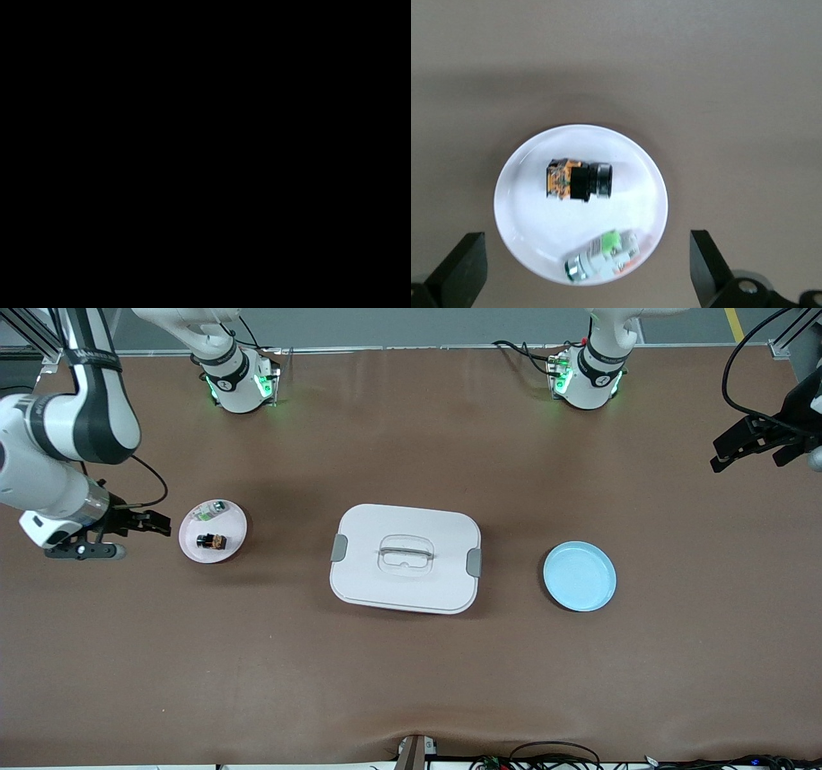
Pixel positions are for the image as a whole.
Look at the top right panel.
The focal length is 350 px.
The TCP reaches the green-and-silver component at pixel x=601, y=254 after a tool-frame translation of zero centimetres to the right, eleven centimetres down and nineteen centimetres forward.
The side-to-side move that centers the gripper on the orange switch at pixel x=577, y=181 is two centimetres to the left.
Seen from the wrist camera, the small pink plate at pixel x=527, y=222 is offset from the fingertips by eight centimetres to the left.
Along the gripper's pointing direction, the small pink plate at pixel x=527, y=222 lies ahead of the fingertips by twenty-one centimetres.
